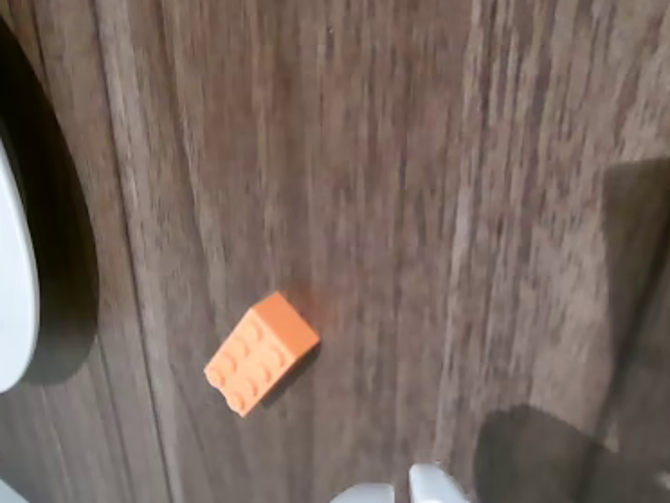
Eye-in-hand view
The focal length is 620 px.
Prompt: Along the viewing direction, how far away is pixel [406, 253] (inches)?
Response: 5.2 inches.

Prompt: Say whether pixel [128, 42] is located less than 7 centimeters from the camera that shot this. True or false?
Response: False.

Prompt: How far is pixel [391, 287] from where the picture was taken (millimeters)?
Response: 139 millimeters.

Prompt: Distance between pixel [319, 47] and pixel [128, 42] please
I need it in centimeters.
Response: 6.2 centimeters.

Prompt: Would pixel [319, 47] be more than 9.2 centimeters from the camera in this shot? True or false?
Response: True.

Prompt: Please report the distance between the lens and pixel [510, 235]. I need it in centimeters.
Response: 11.7 centimeters.

